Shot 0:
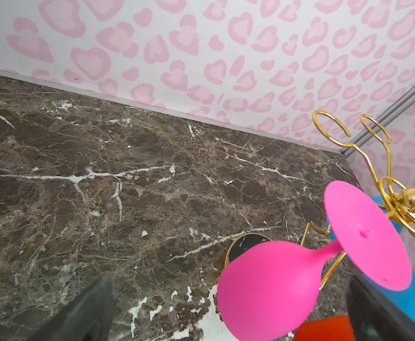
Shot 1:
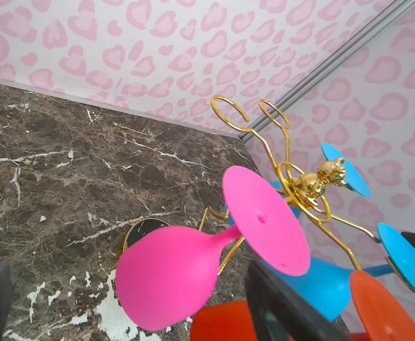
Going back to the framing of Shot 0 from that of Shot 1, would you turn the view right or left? left
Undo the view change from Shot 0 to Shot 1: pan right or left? left
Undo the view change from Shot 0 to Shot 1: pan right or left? left
